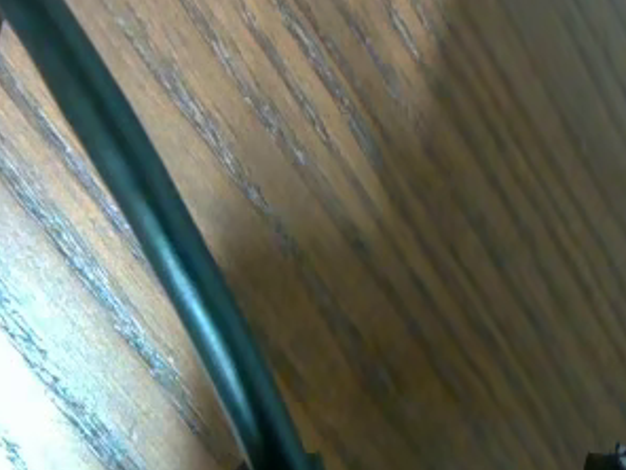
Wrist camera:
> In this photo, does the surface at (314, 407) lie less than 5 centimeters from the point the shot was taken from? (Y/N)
N
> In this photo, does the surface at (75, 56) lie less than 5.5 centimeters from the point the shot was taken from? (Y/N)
N
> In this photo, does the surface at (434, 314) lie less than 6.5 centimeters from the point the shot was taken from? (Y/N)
N
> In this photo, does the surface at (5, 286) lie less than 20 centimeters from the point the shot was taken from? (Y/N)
Y
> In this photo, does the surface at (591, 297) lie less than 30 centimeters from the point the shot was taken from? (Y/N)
Y
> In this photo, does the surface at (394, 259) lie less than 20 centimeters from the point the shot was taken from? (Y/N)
Y
